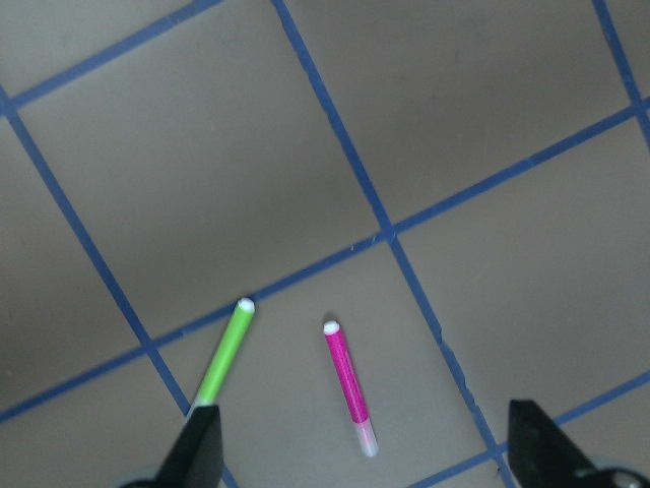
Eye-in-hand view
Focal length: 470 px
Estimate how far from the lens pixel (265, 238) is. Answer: approx. 0.41 metres
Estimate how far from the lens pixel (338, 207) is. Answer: approx. 0.41 metres
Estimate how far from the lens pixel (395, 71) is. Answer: approx. 0.39 metres
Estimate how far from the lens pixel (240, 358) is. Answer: approx. 0.43 metres
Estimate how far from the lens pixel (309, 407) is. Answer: approx. 0.44 metres
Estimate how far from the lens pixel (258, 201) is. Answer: approx. 0.41 metres
